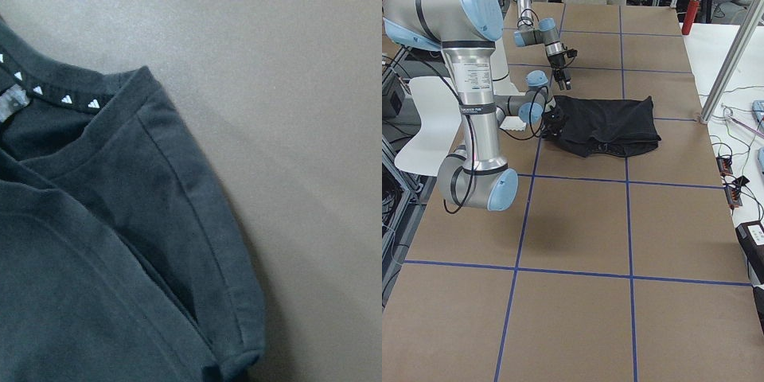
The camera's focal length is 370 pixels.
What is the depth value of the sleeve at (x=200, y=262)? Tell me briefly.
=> Roughly 18.1 centimetres.
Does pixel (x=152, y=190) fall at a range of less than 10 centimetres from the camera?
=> No.
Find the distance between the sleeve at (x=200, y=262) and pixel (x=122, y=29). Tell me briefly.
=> Close to 14.0 centimetres.
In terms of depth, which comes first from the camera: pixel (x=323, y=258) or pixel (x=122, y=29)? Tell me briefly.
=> Pixel (x=323, y=258) is nearer the lens.
